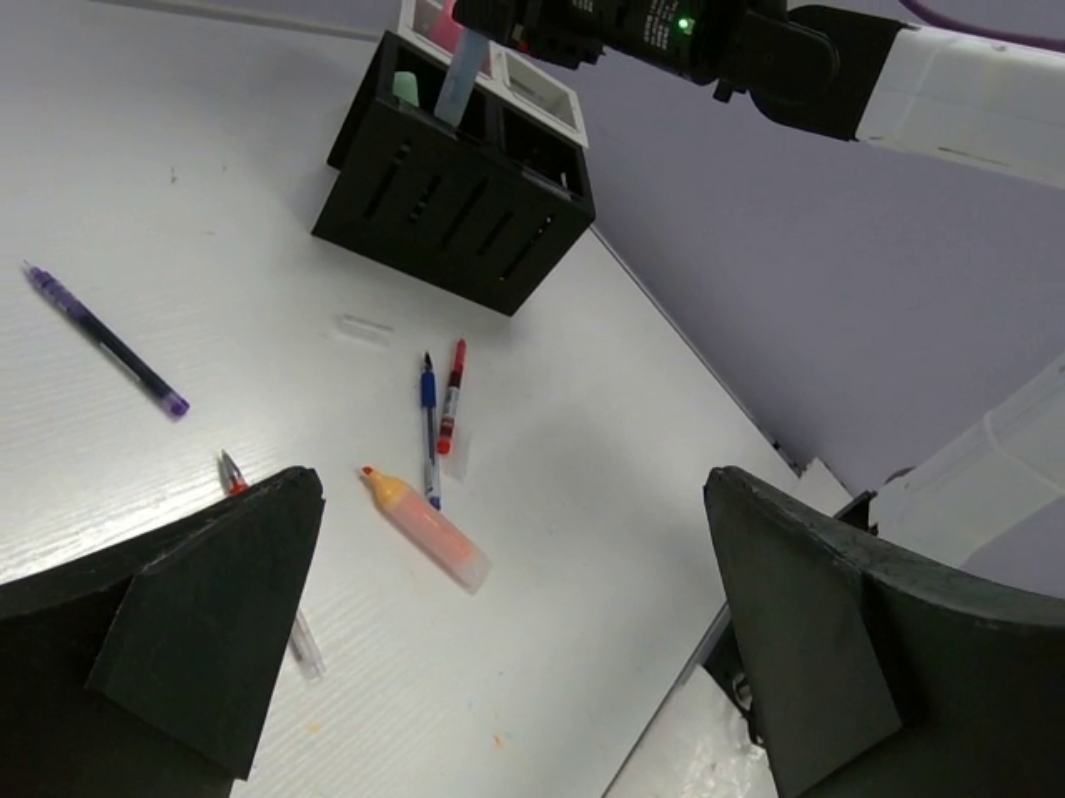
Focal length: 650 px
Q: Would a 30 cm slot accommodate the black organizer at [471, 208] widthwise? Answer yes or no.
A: yes
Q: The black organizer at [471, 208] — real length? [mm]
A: 224 mm
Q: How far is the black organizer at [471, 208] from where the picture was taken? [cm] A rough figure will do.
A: 50 cm
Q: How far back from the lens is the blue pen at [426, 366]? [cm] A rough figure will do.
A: 49 cm
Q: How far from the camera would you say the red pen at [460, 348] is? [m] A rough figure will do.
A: 0.52 m
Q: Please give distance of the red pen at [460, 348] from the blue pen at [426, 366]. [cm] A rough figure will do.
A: 4 cm
